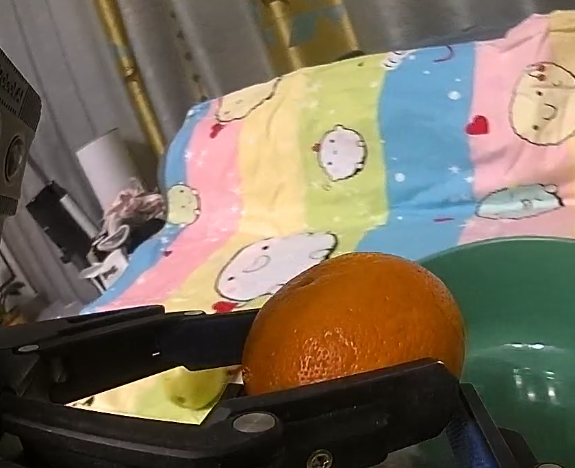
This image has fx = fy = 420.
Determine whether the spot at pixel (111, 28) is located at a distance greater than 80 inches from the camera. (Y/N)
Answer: N.
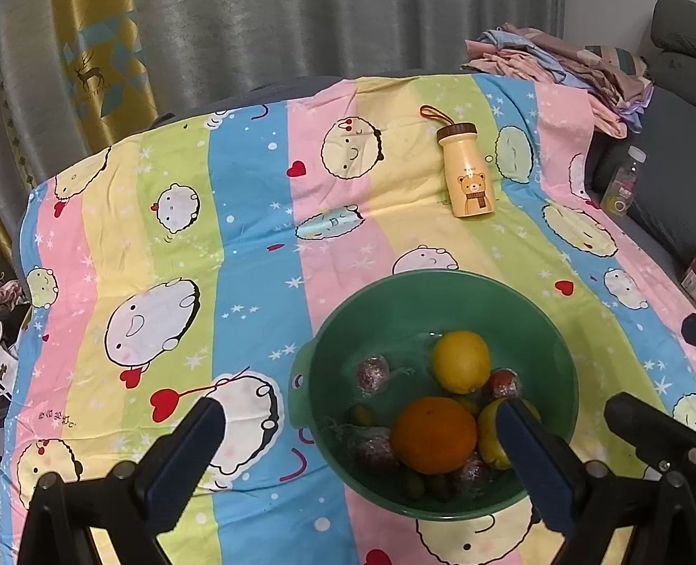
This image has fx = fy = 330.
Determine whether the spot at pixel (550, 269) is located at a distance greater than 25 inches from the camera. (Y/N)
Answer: N.
